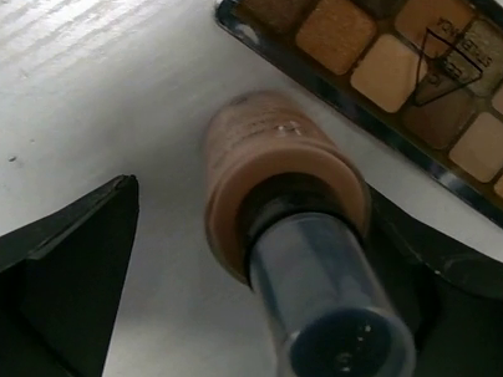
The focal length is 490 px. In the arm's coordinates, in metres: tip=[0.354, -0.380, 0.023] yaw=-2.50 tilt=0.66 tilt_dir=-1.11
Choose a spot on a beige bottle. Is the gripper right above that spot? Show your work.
Beige bottle: at (278, 173)
Where the gripper would land: (238, 187)
Offset right in the image ≈ 0.004 m
Offset up in the image ≈ 0.020 m
Image right, in the arm's axes = (cos(yaw), sin(yaw)) = (cos(-2.50), sin(-2.50)) = (-0.801, -0.598)
Image up, in the arm's axes = (-sin(yaw), cos(yaw)) = (0.598, -0.801)
Move = offset right × image right + offset up × image up = 0.004 × (-0.801, -0.598) + 0.020 × (0.598, -0.801) = (0.009, -0.018) m
Target = tip + move = (0.354, -0.380) + (0.009, -0.018) = (0.363, -0.398) m
Distance to move = √(0.009² + (-0.018)²) = 0.02012 m
Lined up (within 0.02 m)? 0.02012 ≥ 0.02, so no
